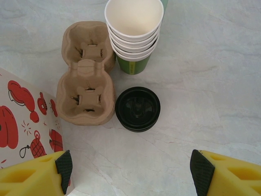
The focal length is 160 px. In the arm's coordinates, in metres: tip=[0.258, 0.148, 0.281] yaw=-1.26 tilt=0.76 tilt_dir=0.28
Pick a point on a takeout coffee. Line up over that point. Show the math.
Takeout coffee: pixel (134, 66)
Spot straight below the gripper: (128, 151)
Error right in the picture ≈ 0.013 m
Error up in the picture ≈ 0.168 m
Picture right, in the arm's axes = (cos(yaw), sin(yaw)) = (cos(-1.26), sin(-1.26)) = (0.306, -0.952)
Picture up, in the arm's axes = (-sin(yaw), cos(yaw)) = (0.952, 0.306)
Move = error right × picture right + error up × picture up = 0.013 × (0.306, -0.952) + 0.168 × (0.952, 0.306) = (0.164, 0.039) m
Target = tip + move = (0.258, 0.148) + (0.164, 0.039) = (0.422, 0.187) m
Distance to move = √(0.164² + 0.039²) = 0.169 m
Already lined up (within 0.02 m)? 0.169 ≥ 0.02, so no
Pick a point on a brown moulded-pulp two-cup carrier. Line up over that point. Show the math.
Brown moulded-pulp two-cup carrier: pixel (86, 80)
Spot straight below the gripper: (128, 151)
Error right in the picture ≈ -0.080 m
Error up in the picture ≈ 0.135 m
Picture right, in the arm's axes = (cos(yaw), sin(yaw)) = (cos(-1.26), sin(-1.26)) = (0.306, -0.952)
Picture up, in the arm's axes = (-sin(yaw), cos(yaw)) = (0.952, 0.306)
Move = error right × picture right + error up × picture up = -0.080 × (0.306, -0.952) + 0.135 × (0.952, 0.306) = (0.104, 0.117) m
Target = tip + move = (0.258, 0.148) + (0.104, 0.117) = (0.362, 0.265) m
Distance to move = √(0.104² + 0.117²) = 0.157 m
Already lined up (within 0.02 m)? 0.157 ≥ 0.02, so no
